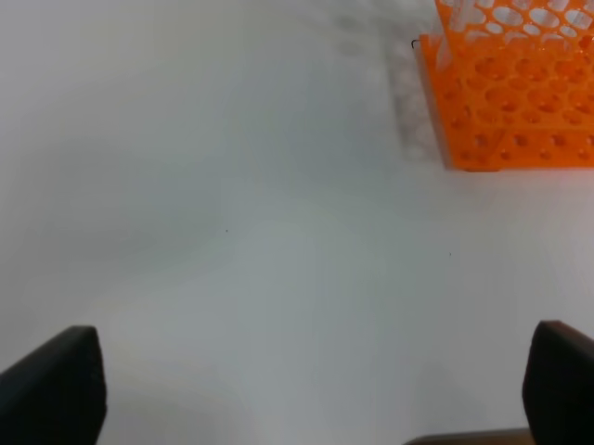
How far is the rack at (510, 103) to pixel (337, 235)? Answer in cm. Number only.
17.2

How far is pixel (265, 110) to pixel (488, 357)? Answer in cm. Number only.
25.0

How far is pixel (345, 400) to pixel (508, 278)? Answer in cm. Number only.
14.6

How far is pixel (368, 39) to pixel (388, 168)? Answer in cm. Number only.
14.9

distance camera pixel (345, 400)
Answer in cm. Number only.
33.1

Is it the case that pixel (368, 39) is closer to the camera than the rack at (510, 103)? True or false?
false

